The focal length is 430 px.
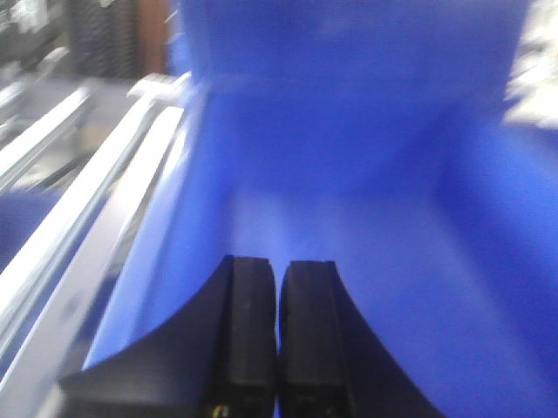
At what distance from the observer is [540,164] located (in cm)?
40.3

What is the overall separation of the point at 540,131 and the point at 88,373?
641 mm

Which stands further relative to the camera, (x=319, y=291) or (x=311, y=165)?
(x=311, y=165)

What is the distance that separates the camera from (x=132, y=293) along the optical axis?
0.256 meters

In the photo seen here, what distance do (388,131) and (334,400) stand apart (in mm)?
537

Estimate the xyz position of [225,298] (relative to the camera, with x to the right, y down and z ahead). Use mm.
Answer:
(-10, 24, 95)

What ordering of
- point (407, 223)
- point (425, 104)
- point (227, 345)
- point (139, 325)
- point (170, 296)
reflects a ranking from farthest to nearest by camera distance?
1. point (407, 223)
2. point (425, 104)
3. point (170, 296)
4. point (139, 325)
5. point (227, 345)

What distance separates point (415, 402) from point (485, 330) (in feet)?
1.450

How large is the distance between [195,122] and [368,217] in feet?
0.923

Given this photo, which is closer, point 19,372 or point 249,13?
point 19,372

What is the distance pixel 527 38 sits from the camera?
21.09 inches

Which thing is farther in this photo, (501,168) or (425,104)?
(425,104)

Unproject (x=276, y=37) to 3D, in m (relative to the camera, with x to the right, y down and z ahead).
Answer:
(0.009, -0.191, 0.542)

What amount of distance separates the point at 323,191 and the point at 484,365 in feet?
0.959

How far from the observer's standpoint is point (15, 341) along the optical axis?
0.449 m

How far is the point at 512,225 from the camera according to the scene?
432 mm

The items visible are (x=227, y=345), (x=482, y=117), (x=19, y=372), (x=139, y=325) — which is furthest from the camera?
(x=482, y=117)

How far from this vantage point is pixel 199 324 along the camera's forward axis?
83 millimetres

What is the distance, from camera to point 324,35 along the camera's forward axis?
1.781ft

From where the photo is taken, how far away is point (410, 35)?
0.545 meters

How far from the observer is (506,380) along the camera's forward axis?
1.312ft

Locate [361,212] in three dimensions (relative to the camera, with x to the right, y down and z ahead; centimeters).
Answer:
(13.0, 3.2, 61.2)

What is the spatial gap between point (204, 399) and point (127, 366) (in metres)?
0.014
